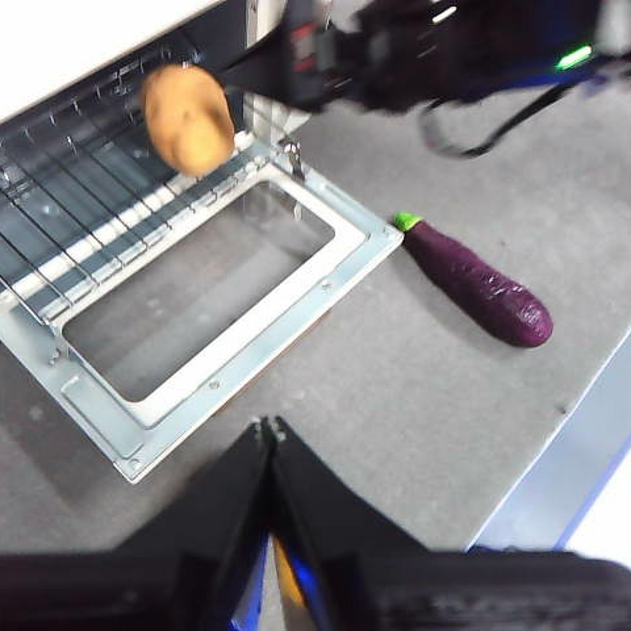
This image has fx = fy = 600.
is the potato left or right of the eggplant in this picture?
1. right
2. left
2

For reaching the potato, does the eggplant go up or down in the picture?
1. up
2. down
1

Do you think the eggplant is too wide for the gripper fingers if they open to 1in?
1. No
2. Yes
2

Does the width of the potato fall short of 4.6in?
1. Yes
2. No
1

